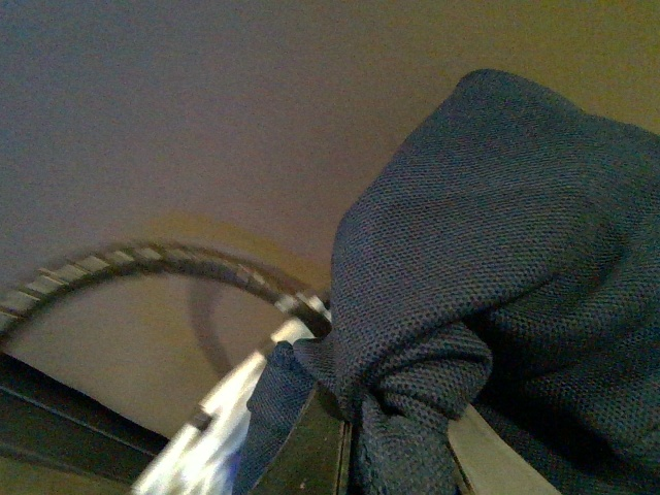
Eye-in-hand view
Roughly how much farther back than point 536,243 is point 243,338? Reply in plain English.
Point 243,338 is farther by 15.8 cm.

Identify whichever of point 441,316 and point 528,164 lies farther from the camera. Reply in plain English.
Looks like point 528,164.

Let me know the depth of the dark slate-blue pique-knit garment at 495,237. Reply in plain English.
7.8 cm or so.

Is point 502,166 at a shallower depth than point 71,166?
Yes

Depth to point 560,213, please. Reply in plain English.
Roughly 8.0 cm.

